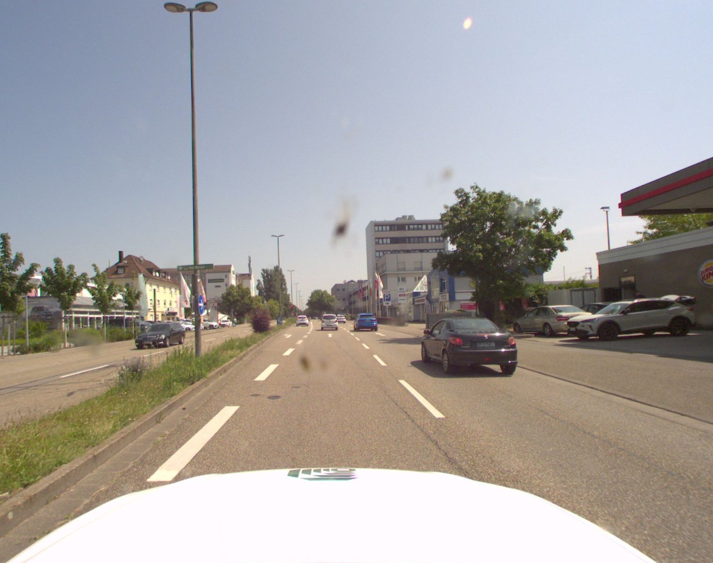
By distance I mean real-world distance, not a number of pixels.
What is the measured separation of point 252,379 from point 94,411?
4519 millimetres

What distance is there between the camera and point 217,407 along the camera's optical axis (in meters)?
6.88

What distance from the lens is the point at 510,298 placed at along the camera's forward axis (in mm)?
23322

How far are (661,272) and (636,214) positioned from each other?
7.74m

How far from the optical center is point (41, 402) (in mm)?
8032

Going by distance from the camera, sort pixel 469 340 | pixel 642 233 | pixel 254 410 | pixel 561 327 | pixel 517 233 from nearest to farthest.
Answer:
1. pixel 254 410
2. pixel 469 340
3. pixel 561 327
4. pixel 517 233
5. pixel 642 233

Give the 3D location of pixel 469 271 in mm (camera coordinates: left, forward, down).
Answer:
(-5973, 23589, -483)

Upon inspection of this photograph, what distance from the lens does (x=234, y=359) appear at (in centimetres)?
1344

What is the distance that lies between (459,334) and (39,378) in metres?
12.9

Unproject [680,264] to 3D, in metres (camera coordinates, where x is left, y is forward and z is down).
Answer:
(-15.43, 21.96, -0.74)

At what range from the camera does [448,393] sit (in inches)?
323

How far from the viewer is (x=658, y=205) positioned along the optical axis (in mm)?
16296

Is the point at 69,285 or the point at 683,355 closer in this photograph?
the point at 683,355

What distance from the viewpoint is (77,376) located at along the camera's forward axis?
12517mm

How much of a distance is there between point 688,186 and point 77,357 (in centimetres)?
2656

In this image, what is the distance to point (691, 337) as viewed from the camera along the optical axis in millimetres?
17180

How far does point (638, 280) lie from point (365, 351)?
16444 mm

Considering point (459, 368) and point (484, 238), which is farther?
point (484, 238)

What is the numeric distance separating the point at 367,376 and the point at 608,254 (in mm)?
22089

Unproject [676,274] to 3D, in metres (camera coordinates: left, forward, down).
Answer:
(-15.41, 22.18, -0.23)

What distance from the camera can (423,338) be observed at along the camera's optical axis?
85.1ft

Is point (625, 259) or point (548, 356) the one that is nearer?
point (548, 356)

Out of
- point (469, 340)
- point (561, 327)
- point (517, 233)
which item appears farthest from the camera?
point (517, 233)
